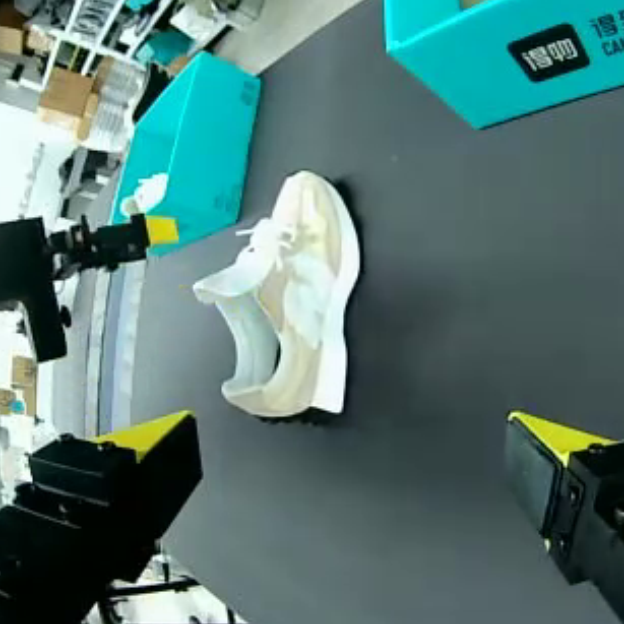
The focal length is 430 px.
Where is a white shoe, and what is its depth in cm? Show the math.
Position in the image: (281, 293)
Edges: (196, 283), (345, 301)
Size in pixels = √((345 − 196)² + (301 − 283)²) = 150 px
Real size ≈ 15.7 cm
Distance = focal length × real size / size in pixels = 430 × 15.7 / 150 = 45.0 cm
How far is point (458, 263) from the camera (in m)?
0.387
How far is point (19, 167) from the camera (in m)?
3.660
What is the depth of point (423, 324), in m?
0.399
